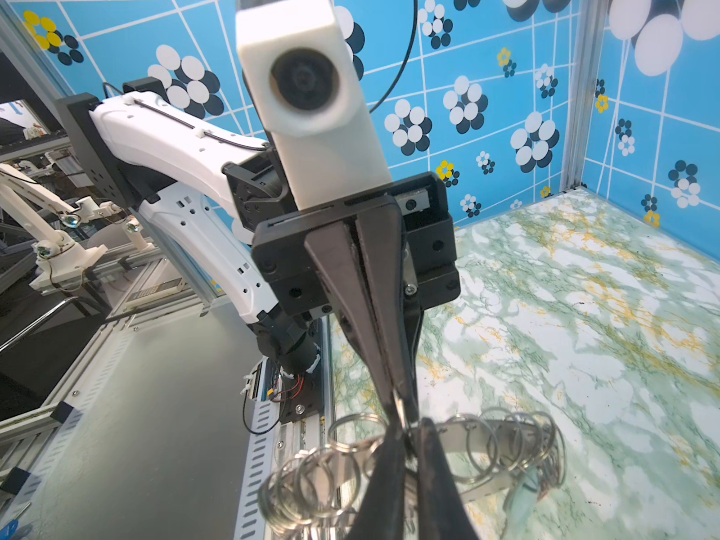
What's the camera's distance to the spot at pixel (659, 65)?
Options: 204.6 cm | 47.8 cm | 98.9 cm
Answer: 47.8 cm
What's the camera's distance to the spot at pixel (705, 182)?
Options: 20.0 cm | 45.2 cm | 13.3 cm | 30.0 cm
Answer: 45.2 cm
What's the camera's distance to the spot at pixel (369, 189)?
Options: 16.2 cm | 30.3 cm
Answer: 16.2 cm
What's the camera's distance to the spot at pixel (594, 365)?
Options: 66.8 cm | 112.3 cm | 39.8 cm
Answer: 39.8 cm
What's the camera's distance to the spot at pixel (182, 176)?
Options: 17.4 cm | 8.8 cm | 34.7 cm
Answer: 34.7 cm
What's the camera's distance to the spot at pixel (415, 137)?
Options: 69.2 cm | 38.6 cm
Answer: 69.2 cm
